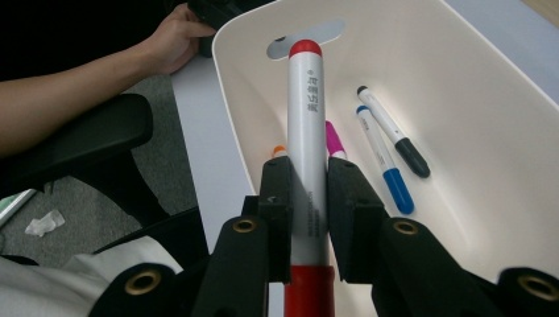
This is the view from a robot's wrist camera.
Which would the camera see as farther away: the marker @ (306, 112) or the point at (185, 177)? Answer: point at (185, 177)
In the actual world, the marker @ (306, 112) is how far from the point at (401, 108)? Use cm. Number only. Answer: 26.2
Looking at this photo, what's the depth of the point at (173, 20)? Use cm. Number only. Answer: 36.2
